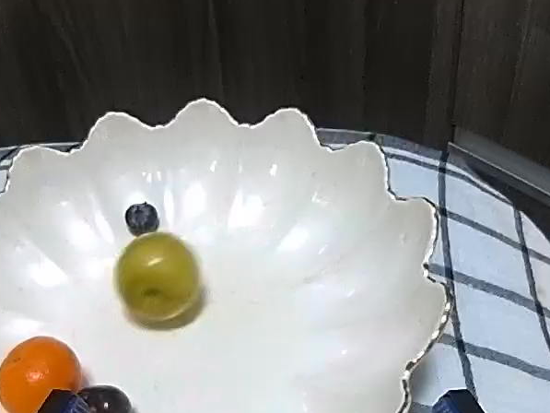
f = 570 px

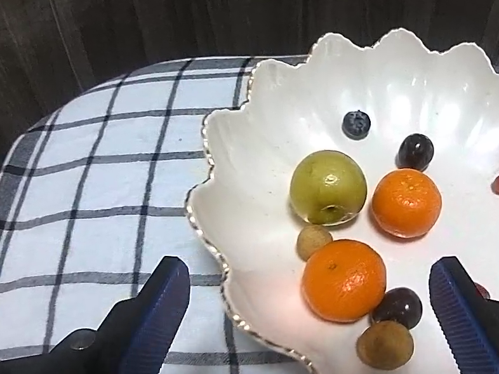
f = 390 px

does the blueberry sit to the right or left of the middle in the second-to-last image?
left
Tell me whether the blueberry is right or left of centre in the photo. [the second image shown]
right
